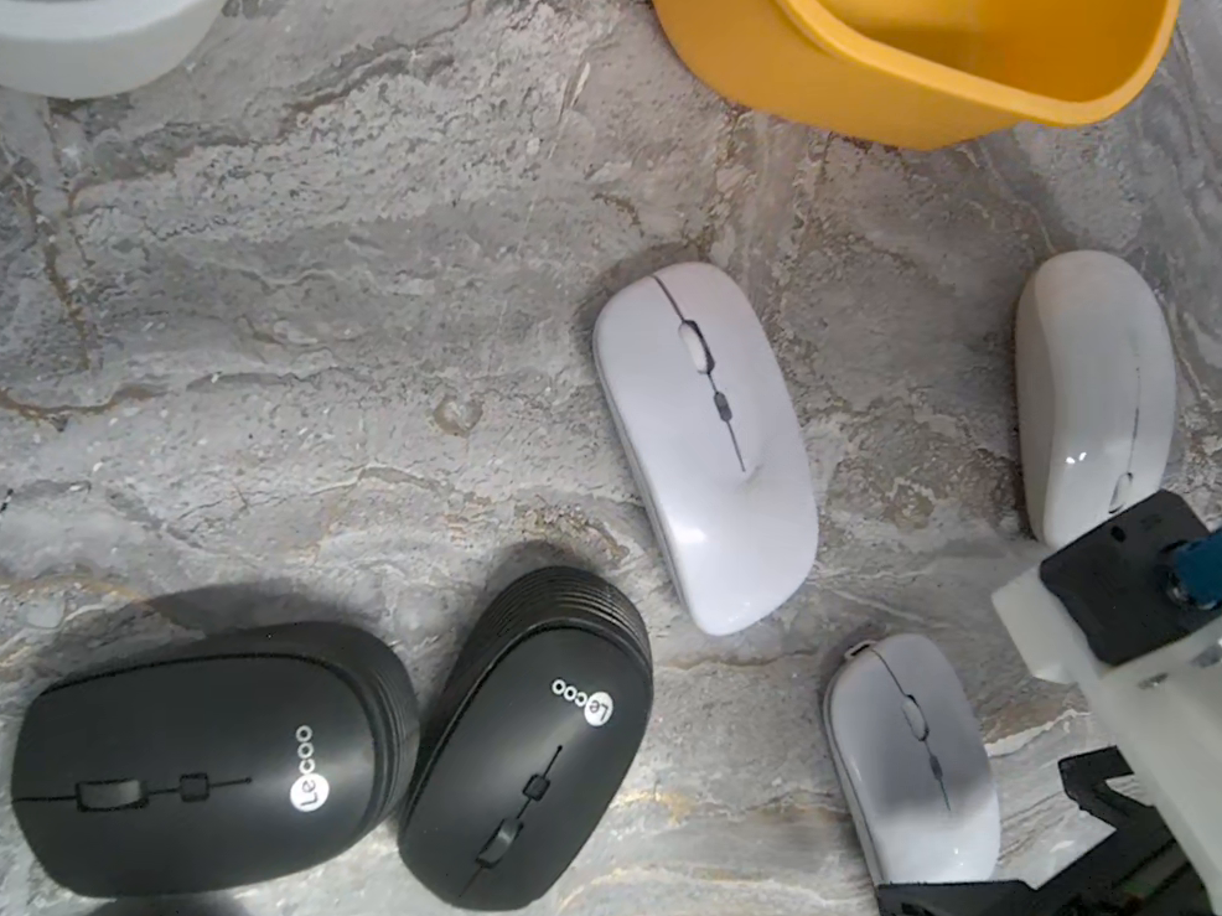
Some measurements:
Ranked by vertical place in the image, with rank 1 nearest the top edge, which of the black mouse at (532, 740) or the white mouse at (689, 373) has the higher-numbered rank? -> The black mouse.
A scanner reads this picture one horizontal line at a time, beginning with the top line. Which of the white mouse at (689, 373) or the black mouse at (532, 740) does it reach first? -> The white mouse.
